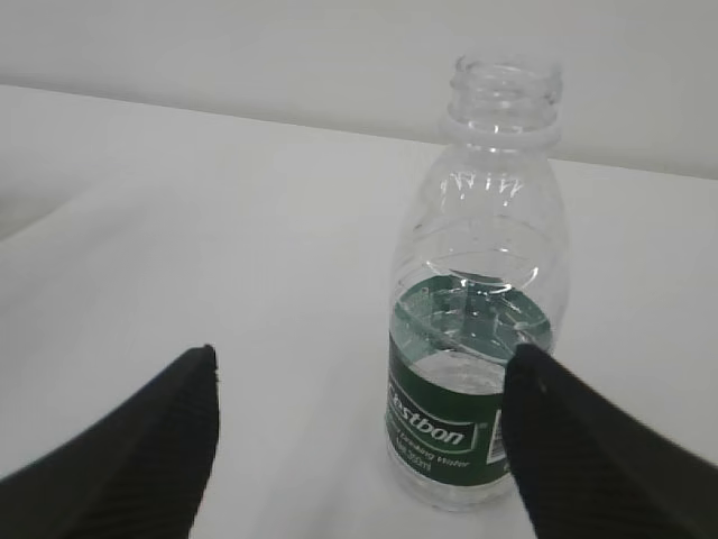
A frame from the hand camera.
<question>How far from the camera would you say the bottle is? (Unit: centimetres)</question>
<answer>16.6 cm</answer>
